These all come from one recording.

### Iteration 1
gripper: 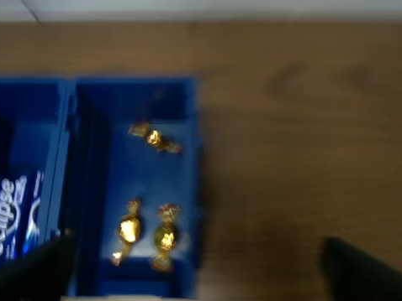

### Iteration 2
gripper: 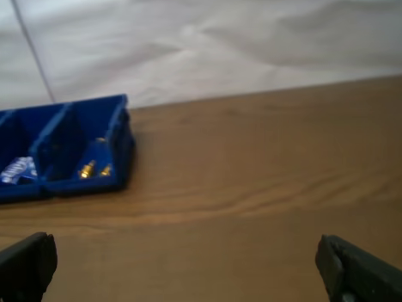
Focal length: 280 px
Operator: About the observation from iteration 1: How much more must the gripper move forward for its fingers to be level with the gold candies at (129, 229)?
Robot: Around 11.4 cm.
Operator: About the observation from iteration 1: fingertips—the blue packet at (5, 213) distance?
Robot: Around 22.4 cm.
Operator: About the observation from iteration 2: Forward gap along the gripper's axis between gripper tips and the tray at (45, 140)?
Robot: Around 25.3 cm.
